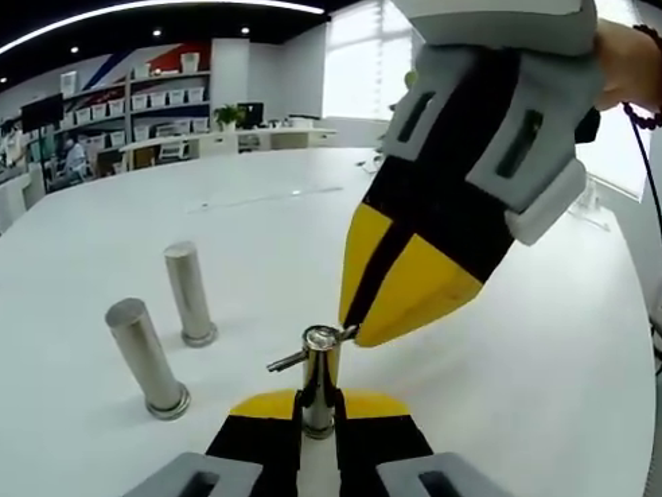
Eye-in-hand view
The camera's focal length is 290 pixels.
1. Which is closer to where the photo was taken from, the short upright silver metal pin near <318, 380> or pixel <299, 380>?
the short upright silver metal pin near <318, 380>
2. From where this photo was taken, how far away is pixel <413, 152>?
9.8 centimeters
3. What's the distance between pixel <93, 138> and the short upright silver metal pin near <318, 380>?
550.2 centimeters
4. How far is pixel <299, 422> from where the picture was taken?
8.3 centimeters
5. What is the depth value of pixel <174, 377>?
11.8 centimeters
